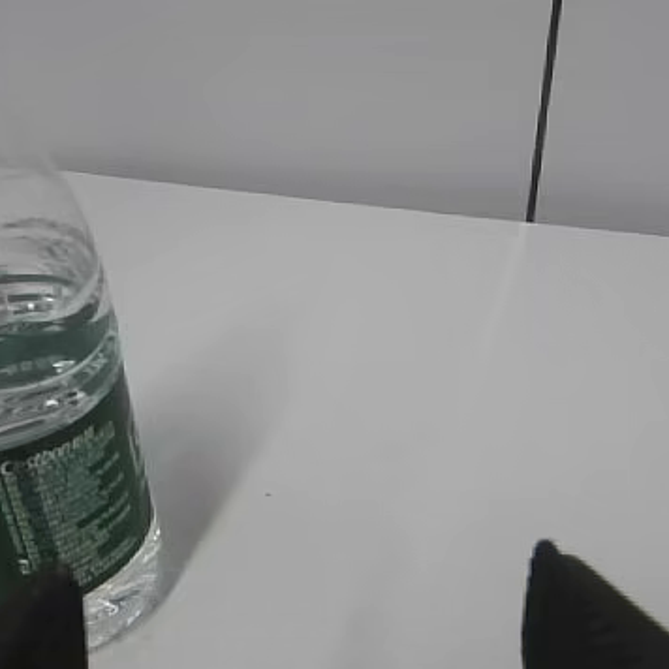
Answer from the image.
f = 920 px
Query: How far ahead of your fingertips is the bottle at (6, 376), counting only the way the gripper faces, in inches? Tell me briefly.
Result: Looks like 3.5 inches.
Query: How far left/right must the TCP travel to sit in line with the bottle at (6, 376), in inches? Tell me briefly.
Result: It comes to 2.5 inches to the left.
